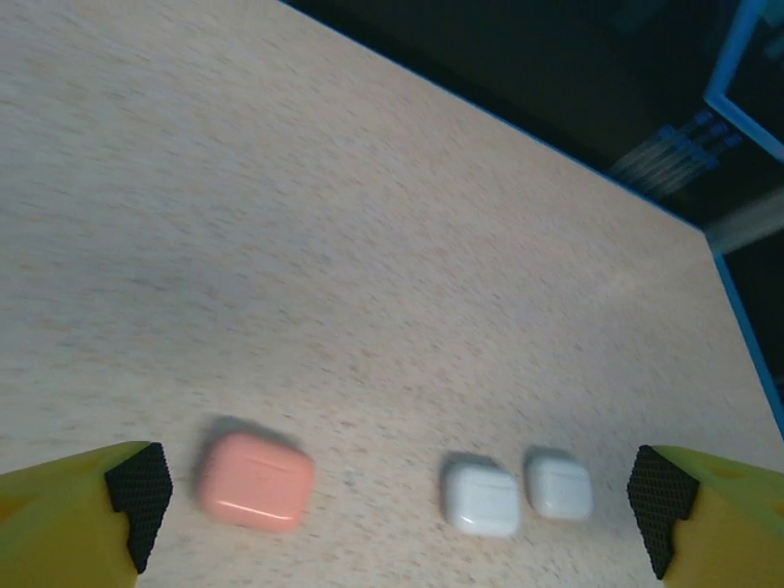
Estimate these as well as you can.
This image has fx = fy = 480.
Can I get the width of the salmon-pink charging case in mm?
56 mm

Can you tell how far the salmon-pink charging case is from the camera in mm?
Approximately 246 mm.

